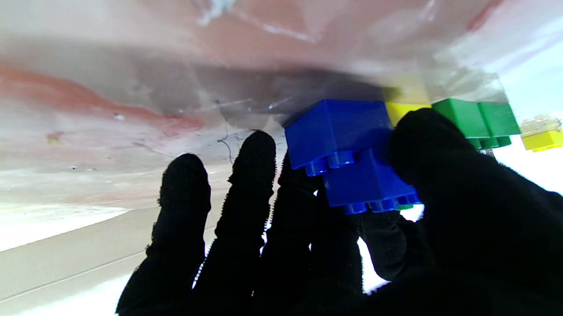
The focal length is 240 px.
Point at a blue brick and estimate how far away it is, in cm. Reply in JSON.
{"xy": [338, 128], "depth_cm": 8.1}
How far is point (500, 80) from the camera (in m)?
0.097
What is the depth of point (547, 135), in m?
0.304
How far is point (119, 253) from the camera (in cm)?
34.6
